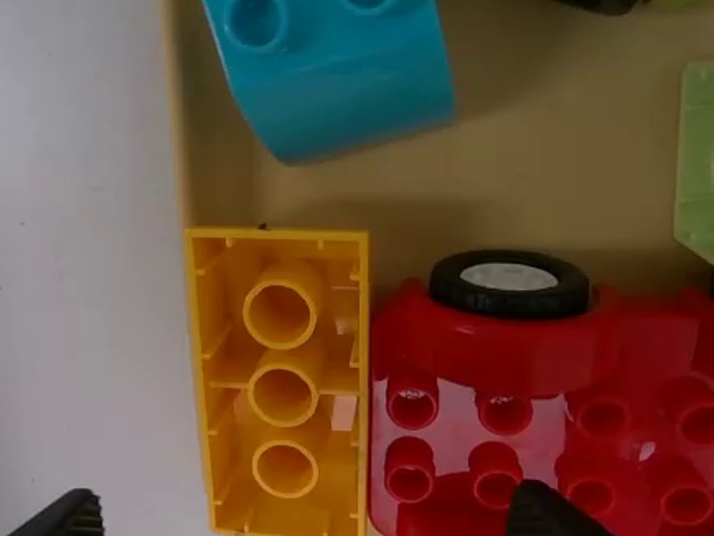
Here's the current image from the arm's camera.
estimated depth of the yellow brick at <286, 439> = 0.122 metres
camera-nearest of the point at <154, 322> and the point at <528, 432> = The point at <528, 432>
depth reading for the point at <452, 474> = 0.124 metres
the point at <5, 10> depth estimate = 0.130 metres
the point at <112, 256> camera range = 0.143 metres
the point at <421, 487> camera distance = 0.123 metres
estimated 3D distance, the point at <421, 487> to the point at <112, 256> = 0.084 metres
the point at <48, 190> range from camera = 0.140 metres
